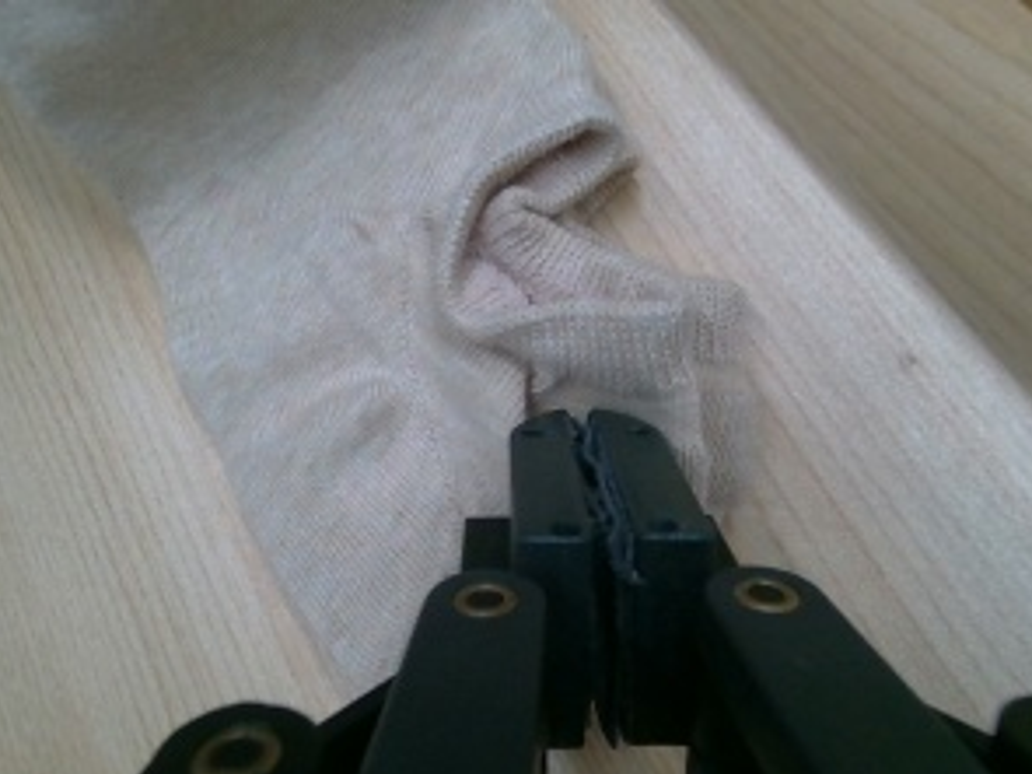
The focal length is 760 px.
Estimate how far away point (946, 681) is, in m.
0.10
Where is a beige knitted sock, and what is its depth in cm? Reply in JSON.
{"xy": [351, 152], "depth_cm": 14.0}
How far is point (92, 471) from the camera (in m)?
0.13
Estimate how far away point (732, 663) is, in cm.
5.8
